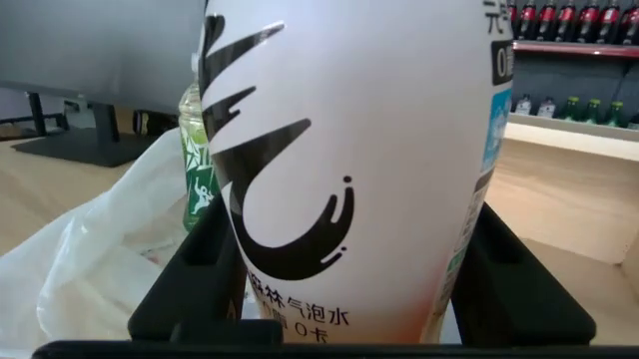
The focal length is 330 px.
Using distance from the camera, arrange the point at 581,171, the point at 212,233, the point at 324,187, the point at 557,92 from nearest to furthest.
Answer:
the point at 324,187 < the point at 212,233 < the point at 581,171 < the point at 557,92

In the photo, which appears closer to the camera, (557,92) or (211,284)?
(211,284)

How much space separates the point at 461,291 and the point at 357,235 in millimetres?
45

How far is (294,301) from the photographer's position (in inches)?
3.02

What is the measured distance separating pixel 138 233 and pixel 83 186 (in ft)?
0.76

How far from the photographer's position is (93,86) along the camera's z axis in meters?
0.64

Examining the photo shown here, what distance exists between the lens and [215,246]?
8.8 cm

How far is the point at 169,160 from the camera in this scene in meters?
0.40

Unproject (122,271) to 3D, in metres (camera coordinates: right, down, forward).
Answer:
(-0.187, 0.088, 0.311)

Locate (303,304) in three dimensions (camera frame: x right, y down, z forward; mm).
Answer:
(-4, 29, 76)

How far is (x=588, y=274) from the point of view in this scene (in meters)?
0.39

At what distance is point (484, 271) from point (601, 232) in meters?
0.46

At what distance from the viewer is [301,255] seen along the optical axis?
0.07 metres

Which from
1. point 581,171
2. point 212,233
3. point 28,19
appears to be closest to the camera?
point 212,233

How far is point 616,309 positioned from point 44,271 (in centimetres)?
54.4

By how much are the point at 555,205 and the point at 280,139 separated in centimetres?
49.3

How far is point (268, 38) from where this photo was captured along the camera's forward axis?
5.5cm

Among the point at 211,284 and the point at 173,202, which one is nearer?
the point at 211,284

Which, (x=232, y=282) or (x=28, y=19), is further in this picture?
(x=28, y=19)

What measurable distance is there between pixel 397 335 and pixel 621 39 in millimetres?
1698

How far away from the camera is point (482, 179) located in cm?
6.6

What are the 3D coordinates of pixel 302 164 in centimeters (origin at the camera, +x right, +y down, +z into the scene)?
(-0.3, -0.3, 6.1)

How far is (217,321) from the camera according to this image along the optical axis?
0.207 ft
